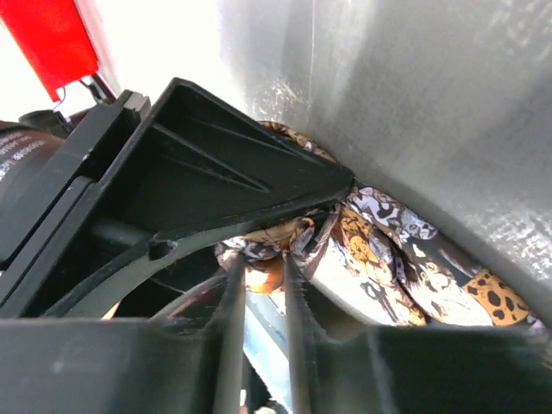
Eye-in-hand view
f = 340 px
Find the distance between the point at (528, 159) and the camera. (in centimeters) 8.3 centimeters
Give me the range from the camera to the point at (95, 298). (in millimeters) 93 millimeters
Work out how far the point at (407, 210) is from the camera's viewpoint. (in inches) 4.9 inches
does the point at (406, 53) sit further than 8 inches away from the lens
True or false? false
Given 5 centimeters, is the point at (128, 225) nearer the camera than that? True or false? false
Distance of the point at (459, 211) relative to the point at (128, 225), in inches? 4.1 inches
